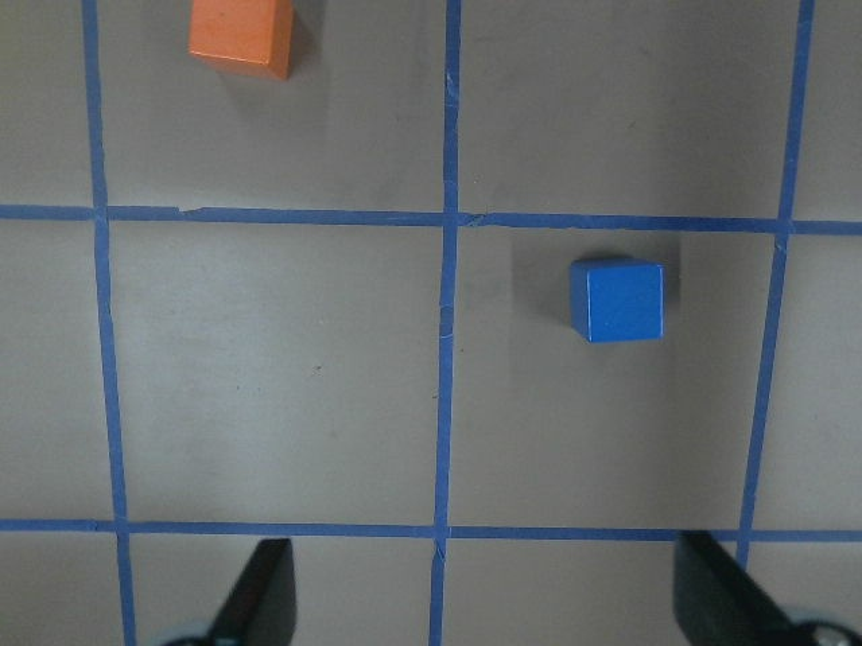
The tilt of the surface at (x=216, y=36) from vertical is 89 deg.
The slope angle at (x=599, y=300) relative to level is 4 deg.
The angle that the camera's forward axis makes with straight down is 10 deg.
